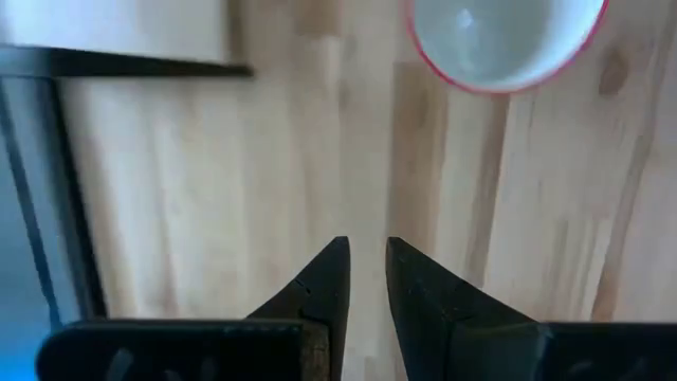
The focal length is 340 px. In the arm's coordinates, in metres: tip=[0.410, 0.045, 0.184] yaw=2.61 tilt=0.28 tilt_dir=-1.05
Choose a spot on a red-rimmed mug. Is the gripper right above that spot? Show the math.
Red-rimmed mug: pixel (497, 42)
Spot straight below the gripper: (407, 170)
Offset right in the image ≈ 0.046 m
Offset up in the image ≈ 0.078 m
Image right, in the arm's axes = (cos(yaw), sin(yaw)) = (cos(2.61), sin(2.61)) = (-0.862, 0.507)
Image up, in the arm's axes = (-sin(yaw), cos(yaw)) = (-0.507, -0.862)
Move = offset right × image right + offset up × image up = 0.046 × (-0.862, 0.507) + 0.078 × (-0.507, -0.862) = (-0.079, -0.044) m
Goal = tip + move = (0.410, 0.045) + (-0.079, -0.044) = (0.331, 0.001) m
Distance to move = √((-0.079)² + (-0.044)²) = 0.090 m
Lined up (within 0.02 m)? 0.090 ≥ 0.02, so no
